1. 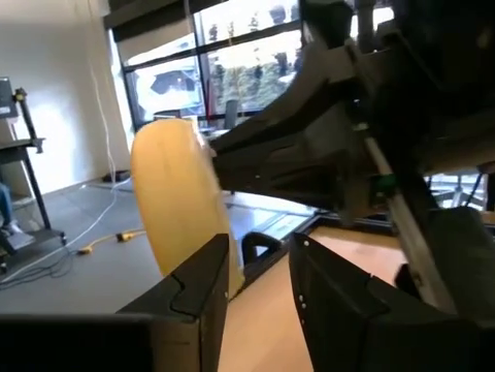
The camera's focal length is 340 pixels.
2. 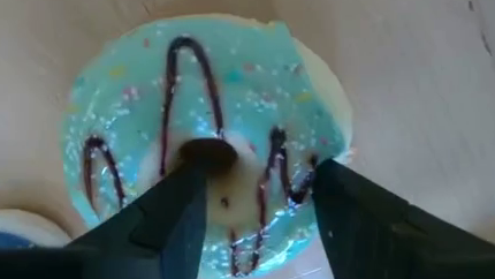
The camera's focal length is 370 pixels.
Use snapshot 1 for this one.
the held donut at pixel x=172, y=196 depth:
5 inches
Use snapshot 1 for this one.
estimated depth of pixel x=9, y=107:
124 inches
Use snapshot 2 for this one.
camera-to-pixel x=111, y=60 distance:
4 inches
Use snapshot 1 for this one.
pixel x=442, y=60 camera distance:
5 inches
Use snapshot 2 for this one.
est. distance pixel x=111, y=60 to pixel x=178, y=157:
1 inch
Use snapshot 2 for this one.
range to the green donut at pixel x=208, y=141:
4 inches
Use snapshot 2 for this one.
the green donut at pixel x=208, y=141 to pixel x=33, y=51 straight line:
3 inches
